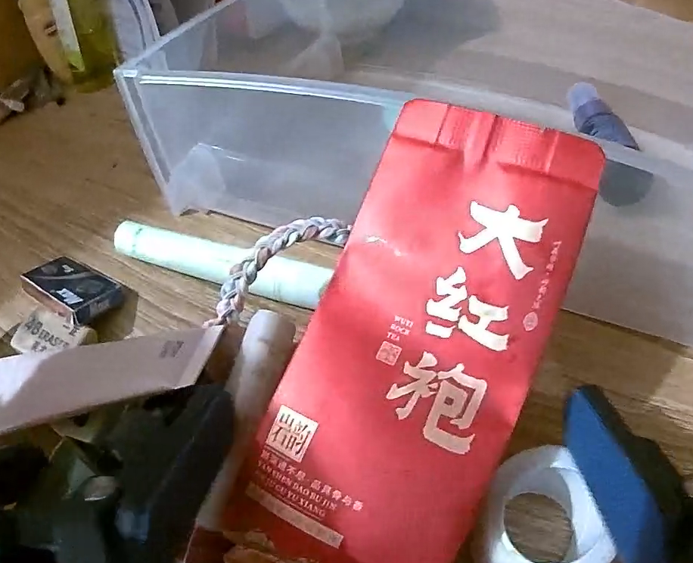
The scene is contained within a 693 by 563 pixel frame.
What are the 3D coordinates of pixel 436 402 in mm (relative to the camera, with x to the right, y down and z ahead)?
(20, 27, 100)

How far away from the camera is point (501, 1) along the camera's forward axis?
0.690 feet

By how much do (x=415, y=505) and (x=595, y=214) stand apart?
0.302ft

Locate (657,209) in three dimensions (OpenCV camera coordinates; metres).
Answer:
(0.084, -0.019, 0.105)

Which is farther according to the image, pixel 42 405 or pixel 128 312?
pixel 128 312

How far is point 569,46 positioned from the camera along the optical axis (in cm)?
21.3

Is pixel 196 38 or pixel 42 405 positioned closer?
pixel 42 405

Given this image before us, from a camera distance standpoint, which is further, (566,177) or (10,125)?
(10,125)

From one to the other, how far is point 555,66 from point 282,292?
198mm

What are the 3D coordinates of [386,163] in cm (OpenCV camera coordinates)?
(1.0, -3.0, 11.5)

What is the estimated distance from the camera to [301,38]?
0.825 ft

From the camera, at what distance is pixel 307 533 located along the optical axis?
0.314ft

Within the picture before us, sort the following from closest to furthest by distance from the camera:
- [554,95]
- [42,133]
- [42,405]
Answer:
[42,405], [554,95], [42,133]

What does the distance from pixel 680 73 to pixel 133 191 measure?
1.010 ft

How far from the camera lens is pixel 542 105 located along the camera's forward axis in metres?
0.246

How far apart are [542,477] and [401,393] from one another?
0.051 meters

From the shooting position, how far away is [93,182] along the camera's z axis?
24.1 cm

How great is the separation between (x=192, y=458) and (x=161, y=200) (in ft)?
0.557

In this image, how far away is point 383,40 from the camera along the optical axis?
0.264 m

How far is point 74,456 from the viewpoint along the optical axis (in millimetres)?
105

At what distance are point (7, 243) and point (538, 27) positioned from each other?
0.324 m

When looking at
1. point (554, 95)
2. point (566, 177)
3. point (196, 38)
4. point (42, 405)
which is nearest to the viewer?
point (566, 177)

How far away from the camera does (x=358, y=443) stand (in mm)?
100
